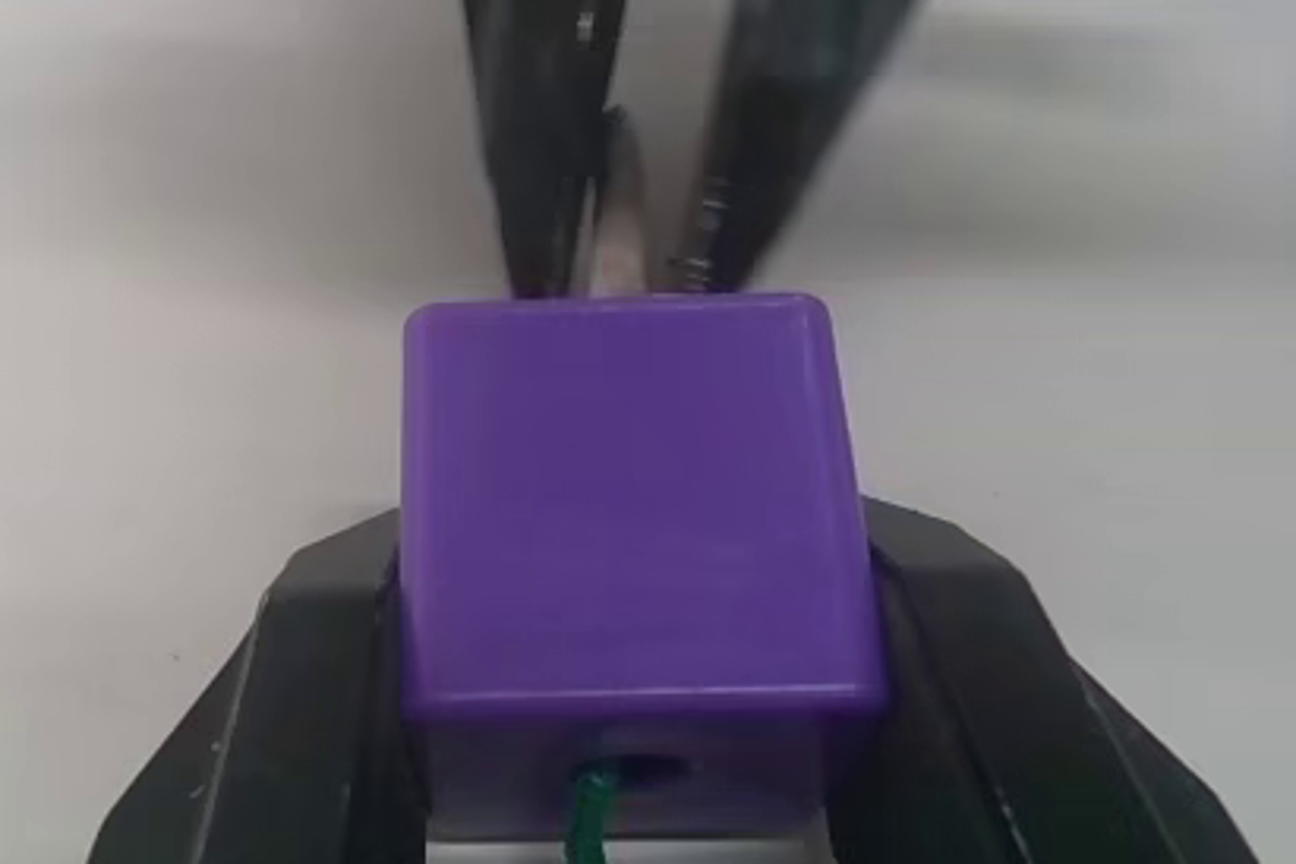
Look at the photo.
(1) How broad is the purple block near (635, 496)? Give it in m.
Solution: 0.029 metres
